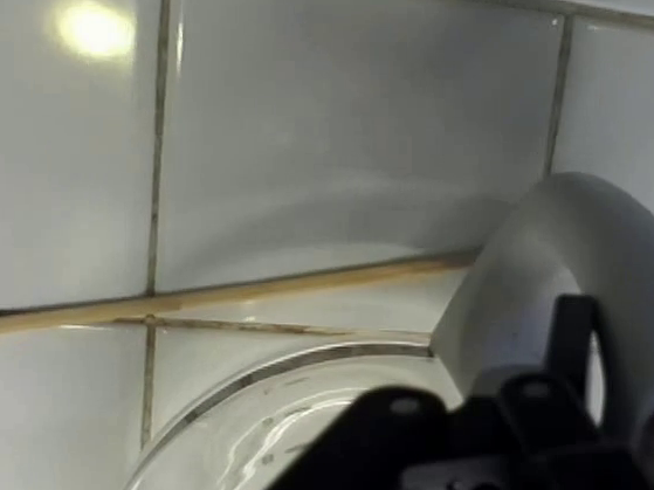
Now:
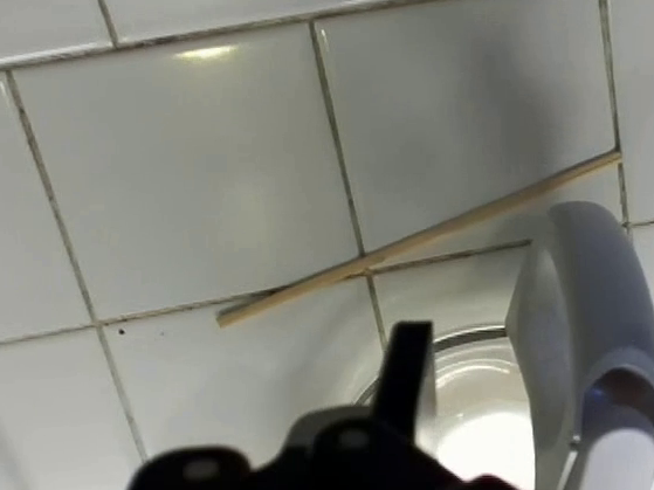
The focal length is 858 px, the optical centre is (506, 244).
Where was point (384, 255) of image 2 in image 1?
[181, 302]
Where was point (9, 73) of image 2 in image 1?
out of view
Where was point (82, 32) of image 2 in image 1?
out of view
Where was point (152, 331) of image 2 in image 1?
out of view
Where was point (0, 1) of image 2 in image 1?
out of view
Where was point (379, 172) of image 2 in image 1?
[207, 186]
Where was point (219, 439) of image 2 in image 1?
out of view
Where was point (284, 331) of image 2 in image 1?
out of view
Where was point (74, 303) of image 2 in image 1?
out of view
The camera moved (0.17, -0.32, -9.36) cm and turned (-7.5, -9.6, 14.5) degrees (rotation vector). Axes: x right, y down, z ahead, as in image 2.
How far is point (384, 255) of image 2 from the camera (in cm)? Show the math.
In image 1: (181, 302)
Lens distortion: small
With the camera's turn undone = (181, 302) rotated by (7.5, 9.6, -14.5) degrees = (346, 248)
Parallax in x = 346 - 384 = -38 px
Pixels from centre = 346 - 506 = -160 px
Depth = (focal length * move right - pixels from centre * move ahead) / parallax = (858 * 0.17 - (-160) * (-9.36)) / (-38) = (145.86 - 1497.6) / (-38) = -1351.74 / (-38) = 35.6 cm
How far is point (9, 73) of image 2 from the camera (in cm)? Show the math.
In image 1: out of view, so can't triangulate
Estimated depth ≈ 31.9 cm
